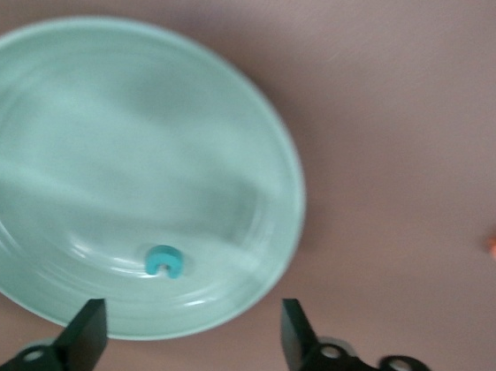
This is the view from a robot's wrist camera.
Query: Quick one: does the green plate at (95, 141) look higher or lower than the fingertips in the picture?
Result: Higher.
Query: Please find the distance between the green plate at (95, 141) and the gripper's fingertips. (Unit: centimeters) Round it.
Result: Roughly 10 cm.
